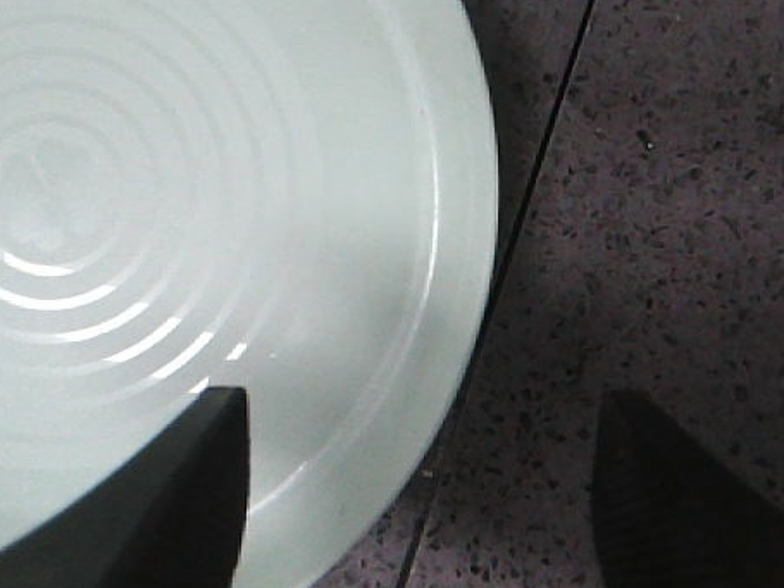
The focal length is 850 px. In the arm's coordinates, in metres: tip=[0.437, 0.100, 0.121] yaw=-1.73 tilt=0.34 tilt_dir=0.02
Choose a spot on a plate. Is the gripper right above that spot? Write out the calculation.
Plate: pixel (185, 128)
Where the gripper would land: (436, 386)
Error right in the picture: about -0.054 m
Error up in the picture: about 0.049 m
Picture right, in the arm's axes = (cos(yaw), sin(yaw)) = (cos(-1.73), sin(-1.73)) = (-0.159, -0.987)
Picture up, in the arm's axes = (-sin(yaw), cos(yaw)) = (0.987, -0.159)
Move = error right * picture right + error up * picture up = -0.054 * (-0.159, -0.987) + 0.049 * (0.987, -0.159) = (0.057, 0.046) m
Target = tip + move = (0.437, 0.100) + (0.057, 0.046) = (0.494, 0.146) m
Distance to move = sqrt(0.057^2 + 0.046^2) = 0.073 m
Lined up (within 0.02 m)? 0.073 >= 0.02, so no
